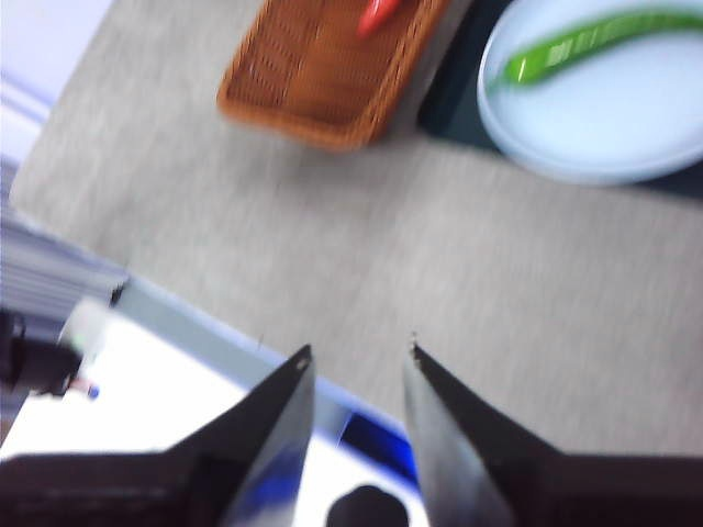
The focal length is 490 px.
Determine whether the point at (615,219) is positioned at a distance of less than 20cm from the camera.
no
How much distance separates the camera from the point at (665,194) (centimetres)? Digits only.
33.5
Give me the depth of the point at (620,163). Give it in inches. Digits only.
13.8
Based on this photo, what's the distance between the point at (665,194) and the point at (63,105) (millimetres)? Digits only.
784
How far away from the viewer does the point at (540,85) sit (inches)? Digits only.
15.6
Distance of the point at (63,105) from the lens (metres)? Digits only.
0.738
